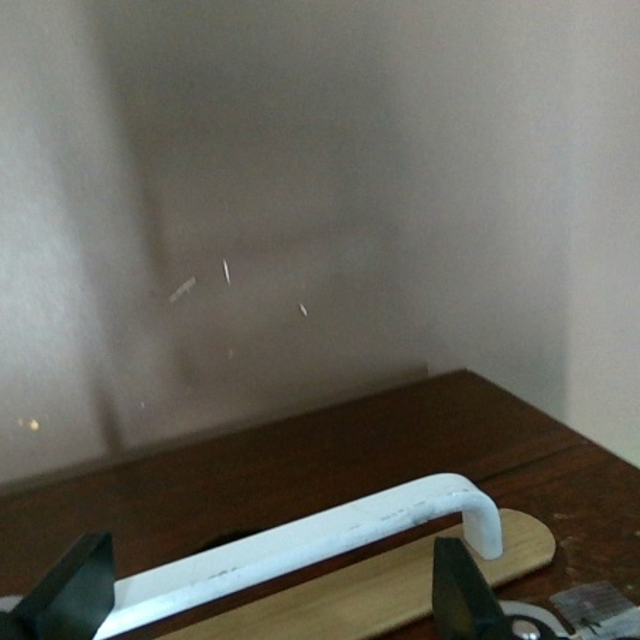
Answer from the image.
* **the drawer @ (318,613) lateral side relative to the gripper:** Right
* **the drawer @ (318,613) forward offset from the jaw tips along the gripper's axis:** 14 millimeters
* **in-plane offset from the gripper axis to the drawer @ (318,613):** Right 14 millimeters, down 28 millimeters
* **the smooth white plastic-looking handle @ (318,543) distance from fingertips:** 14 millimeters
